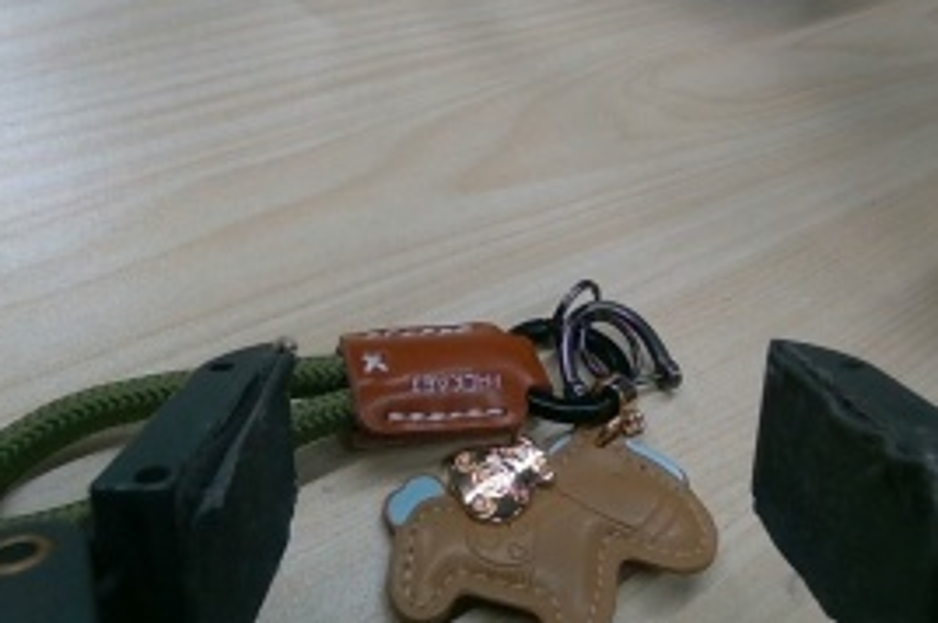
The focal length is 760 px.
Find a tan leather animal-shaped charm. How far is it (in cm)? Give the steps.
Position in the image: (617, 512)
Edge pixels: (390, 597), (703, 506)
Size in pixels = √((703 - 390)² + (597 - 506)²) = 326 px
True size ≈ 5.7 cm
Depth = focal length × true size / size in pixels = 760 × 5.7 / 326 = 13.3 cm
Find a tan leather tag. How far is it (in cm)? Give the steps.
Position in the image: (442, 379)
Edge pixels: (350, 389), (542, 375)
Size in pixels = √((542 - 350)² + (389 - 375)²) = 193 px
True size ≈ 3.7 cm
Depth = focal length × true size / size in pixels = 760 × 3.7 / 193 = 14.6 cm
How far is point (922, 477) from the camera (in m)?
0.068
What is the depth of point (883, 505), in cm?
7.4
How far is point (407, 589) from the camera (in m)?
0.122
